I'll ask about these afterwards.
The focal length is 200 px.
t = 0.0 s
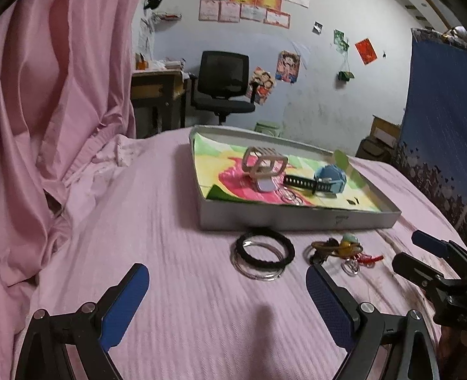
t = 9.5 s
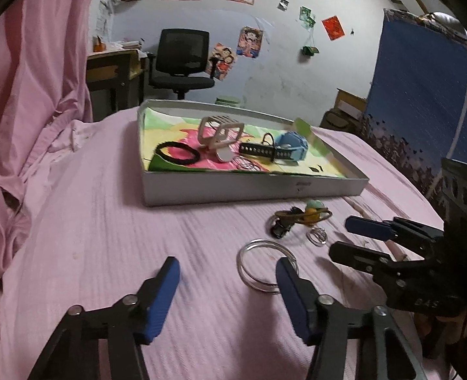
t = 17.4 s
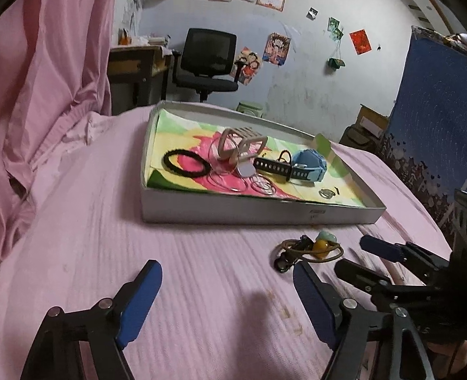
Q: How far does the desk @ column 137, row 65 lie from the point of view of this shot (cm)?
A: Approx. 67.9 centimeters
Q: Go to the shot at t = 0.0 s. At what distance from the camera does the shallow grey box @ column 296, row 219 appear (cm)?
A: Approx. 19.4 centimeters
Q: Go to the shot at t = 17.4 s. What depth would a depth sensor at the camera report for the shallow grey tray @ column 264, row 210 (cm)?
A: Approx. 16.6 centimeters
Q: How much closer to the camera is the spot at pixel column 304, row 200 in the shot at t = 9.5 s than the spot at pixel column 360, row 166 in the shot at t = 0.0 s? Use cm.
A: 31.9 centimeters
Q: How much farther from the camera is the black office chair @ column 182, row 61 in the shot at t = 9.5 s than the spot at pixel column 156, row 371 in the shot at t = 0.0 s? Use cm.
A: 139.4 centimeters
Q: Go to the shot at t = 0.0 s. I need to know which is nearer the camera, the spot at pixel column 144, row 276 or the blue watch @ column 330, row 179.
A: The spot at pixel column 144, row 276
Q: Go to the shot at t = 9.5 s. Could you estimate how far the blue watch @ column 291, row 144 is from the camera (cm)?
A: Approx. 30.3 centimeters
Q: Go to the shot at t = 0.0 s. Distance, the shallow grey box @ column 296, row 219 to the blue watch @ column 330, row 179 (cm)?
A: Approx. 14.5 centimeters
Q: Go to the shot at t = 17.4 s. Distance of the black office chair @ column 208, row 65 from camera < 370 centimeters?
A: Yes
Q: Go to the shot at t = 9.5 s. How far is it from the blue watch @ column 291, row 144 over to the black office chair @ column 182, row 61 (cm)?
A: Approx. 166.5 centimeters
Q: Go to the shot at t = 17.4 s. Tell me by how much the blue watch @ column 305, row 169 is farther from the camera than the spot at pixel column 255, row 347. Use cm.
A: Approx. 16.8 centimeters
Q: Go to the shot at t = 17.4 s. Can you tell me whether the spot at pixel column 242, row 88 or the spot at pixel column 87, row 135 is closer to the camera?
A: The spot at pixel column 87, row 135
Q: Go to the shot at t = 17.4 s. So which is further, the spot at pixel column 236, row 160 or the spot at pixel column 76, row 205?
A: The spot at pixel column 236, row 160
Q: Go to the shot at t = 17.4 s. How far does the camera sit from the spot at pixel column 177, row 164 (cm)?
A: Approx. 21.9 centimeters
